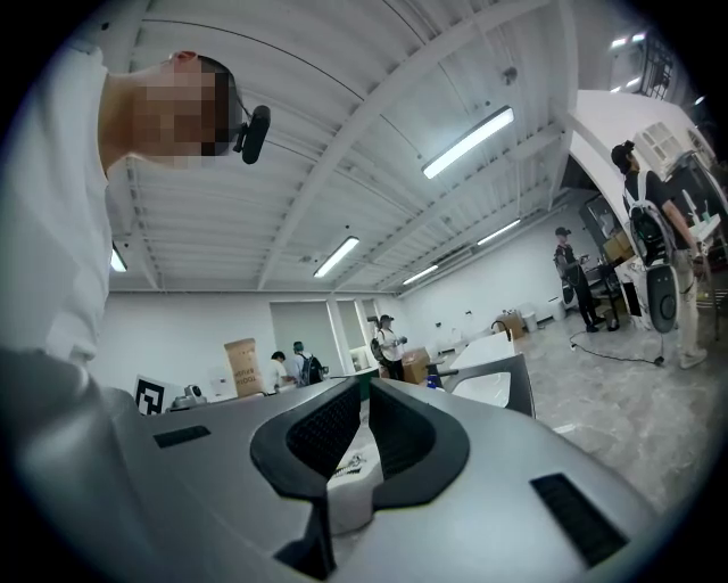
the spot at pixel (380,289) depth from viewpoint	5.118 meters
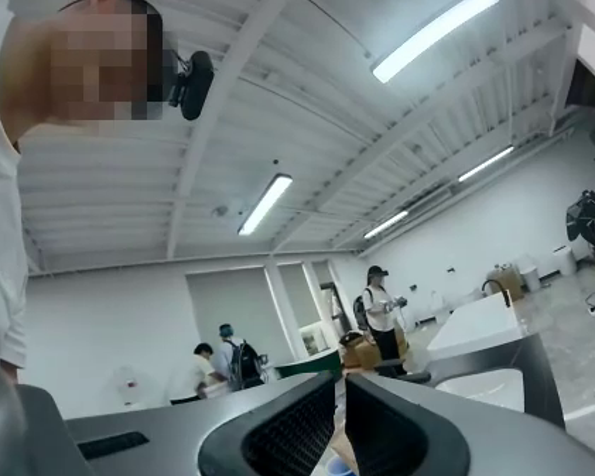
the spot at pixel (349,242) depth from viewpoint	4.934 meters
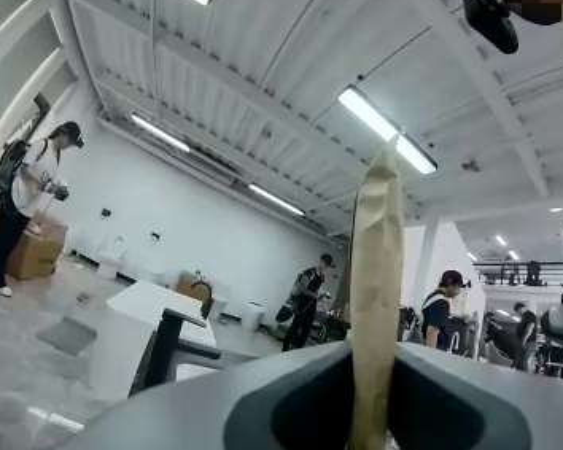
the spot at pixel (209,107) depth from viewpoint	3.410 meters
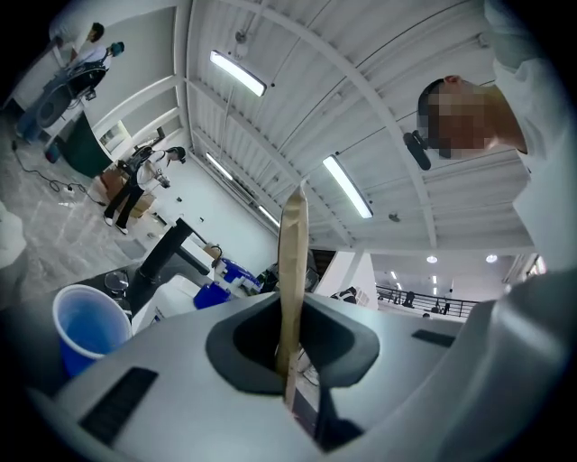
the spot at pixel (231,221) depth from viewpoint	4.439 meters
